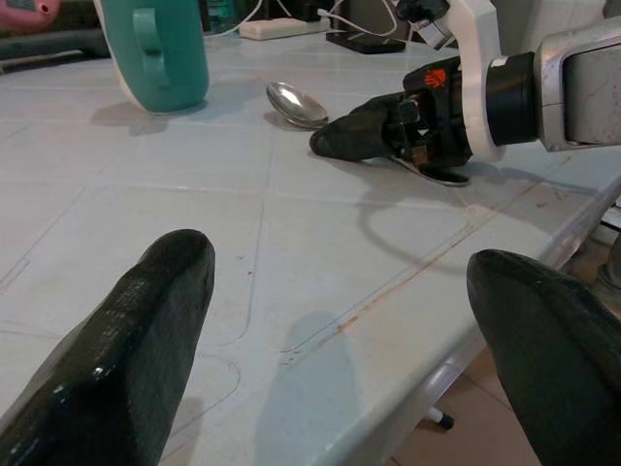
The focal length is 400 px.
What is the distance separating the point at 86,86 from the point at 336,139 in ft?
1.127

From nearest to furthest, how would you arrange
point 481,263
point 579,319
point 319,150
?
point 579,319 < point 481,263 < point 319,150

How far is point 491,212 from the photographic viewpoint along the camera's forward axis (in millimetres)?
220

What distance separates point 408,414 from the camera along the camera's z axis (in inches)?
5.57

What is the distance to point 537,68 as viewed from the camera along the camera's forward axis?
19.6cm

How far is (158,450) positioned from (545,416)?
70 mm

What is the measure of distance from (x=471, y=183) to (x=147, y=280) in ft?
0.724

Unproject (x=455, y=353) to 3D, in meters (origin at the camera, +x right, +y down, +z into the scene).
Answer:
(0.056, 0.047, 0.154)

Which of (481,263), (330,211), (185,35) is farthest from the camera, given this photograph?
(185,35)

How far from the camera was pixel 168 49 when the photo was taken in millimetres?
311

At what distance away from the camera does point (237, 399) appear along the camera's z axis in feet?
0.426

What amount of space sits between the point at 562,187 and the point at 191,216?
223mm

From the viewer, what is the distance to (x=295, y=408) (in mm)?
128

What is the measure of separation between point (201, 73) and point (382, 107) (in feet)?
0.622

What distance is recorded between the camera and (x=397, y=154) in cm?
24.9

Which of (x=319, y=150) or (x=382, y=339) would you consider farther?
(x=319, y=150)

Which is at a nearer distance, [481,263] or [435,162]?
[481,263]

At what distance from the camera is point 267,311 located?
6.37 inches

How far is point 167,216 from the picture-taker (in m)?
0.218

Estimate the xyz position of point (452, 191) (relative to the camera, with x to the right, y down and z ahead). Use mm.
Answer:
(85, -25, 239)

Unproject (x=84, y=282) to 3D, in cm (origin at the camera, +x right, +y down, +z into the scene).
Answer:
(-10.1, 2.2, 17.5)

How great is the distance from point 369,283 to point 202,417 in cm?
8.7
